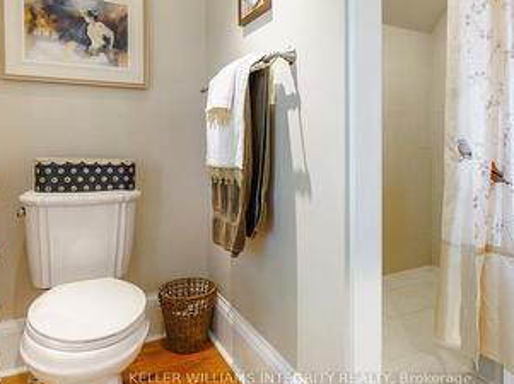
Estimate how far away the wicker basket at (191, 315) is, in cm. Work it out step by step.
Edge pixels: (188, 276), (188, 354)
Physical span ~ 37.4 cm
Span in pixels = 354 - 276 = 78 px
Focal length ~ 380 px
Distance from the camera = focal length * physical span / span in pixels = 380 * 37.4 / 78 = 182.2 cm
